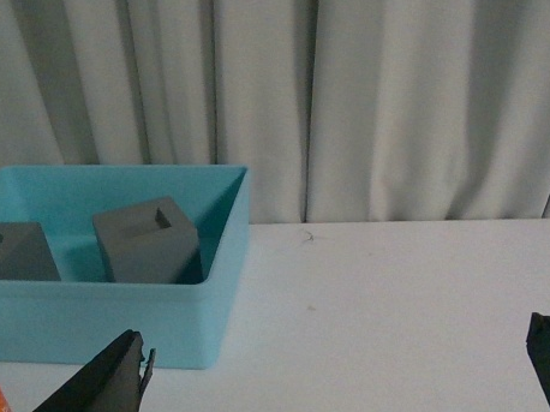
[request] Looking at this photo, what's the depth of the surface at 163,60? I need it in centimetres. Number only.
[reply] 53
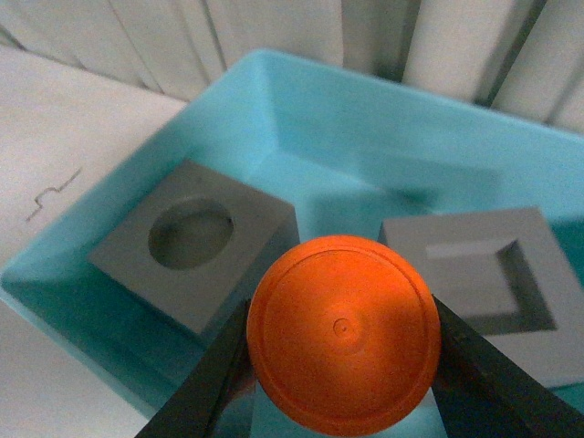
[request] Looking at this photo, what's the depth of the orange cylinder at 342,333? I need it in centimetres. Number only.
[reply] 9
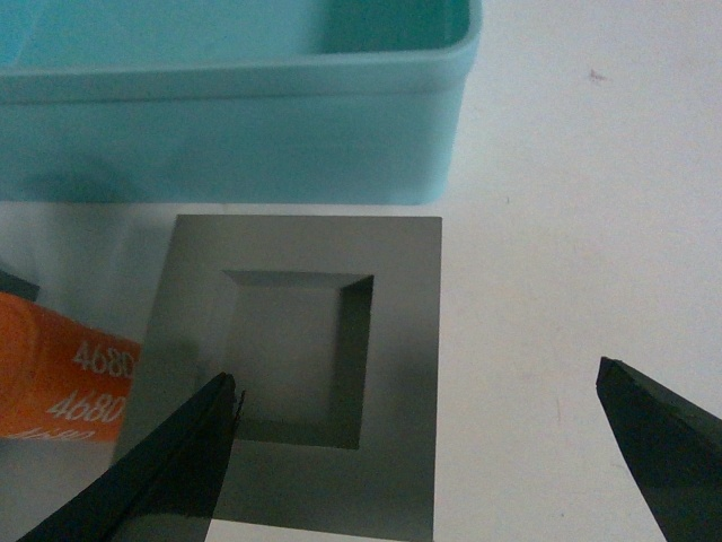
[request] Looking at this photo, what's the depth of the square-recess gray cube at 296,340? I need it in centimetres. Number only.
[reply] 14
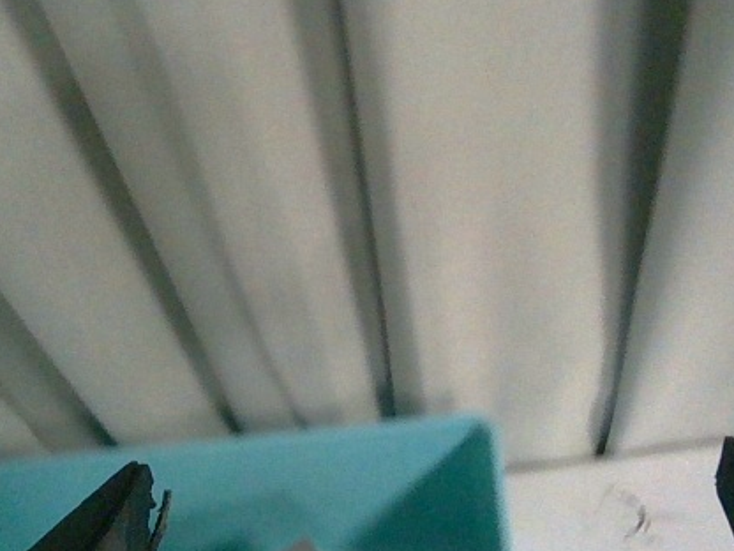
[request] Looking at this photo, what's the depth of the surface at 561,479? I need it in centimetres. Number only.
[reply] 39
